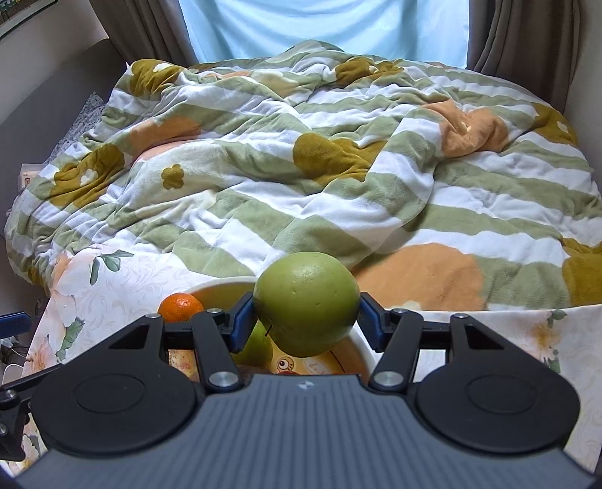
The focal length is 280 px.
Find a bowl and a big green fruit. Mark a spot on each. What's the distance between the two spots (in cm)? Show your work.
Bowl: at (350, 355), depth ≈ 15.8 cm
Big green fruit: at (306, 298), depth ≈ 11.2 cm
Gap in the image plane ≈ 5.5 cm
Depth gap = 15.8 - 11.2 = 4.6 cm
Distance = √(gap in the image plane² + depth gap²) = √(5.5² + 4.6²) = 7.2 cm
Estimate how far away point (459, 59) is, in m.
0.92
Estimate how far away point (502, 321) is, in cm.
17.9
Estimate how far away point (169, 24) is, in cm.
91.0
